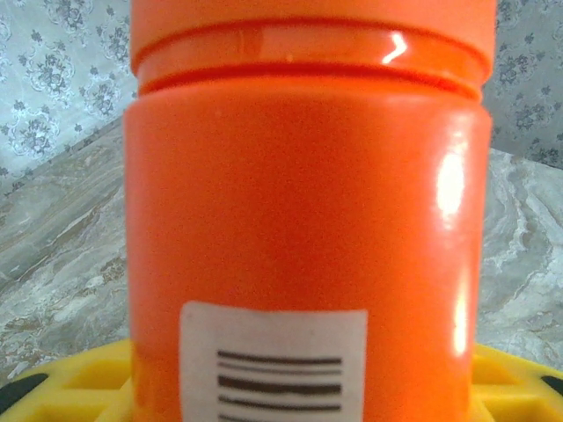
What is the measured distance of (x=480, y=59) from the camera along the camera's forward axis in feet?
0.166

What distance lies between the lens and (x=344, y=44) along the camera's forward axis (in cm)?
4.3

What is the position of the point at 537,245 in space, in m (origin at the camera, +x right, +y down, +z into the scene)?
(0.312, 0.042, 0.423)

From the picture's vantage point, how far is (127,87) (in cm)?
56.5

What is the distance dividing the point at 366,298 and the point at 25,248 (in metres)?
0.450

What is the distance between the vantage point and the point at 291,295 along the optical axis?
0.044 meters

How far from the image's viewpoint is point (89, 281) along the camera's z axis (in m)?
0.355

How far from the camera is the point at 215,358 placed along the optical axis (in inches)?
1.83

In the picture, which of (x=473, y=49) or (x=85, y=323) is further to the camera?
(x=85, y=323)

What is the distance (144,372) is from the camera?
5.3cm

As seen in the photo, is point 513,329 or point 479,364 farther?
point 513,329

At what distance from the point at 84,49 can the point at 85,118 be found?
0.096m

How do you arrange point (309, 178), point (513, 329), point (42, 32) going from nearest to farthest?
1. point (309, 178)
2. point (513, 329)
3. point (42, 32)

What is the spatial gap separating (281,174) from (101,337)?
0.346m

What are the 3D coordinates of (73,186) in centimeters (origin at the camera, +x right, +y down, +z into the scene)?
(-27.8, -3.2, 44.9)

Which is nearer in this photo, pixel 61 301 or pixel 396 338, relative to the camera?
pixel 396 338

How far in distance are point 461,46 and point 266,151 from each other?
0.104ft

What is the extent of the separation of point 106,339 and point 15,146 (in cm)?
30.1

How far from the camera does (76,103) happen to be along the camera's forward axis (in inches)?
19.50

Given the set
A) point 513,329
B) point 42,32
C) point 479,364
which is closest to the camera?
point 479,364

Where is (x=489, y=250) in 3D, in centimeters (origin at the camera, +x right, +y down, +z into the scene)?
(24.7, 4.7, 41.4)

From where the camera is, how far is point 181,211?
47 mm

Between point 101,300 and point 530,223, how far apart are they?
1.709 ft
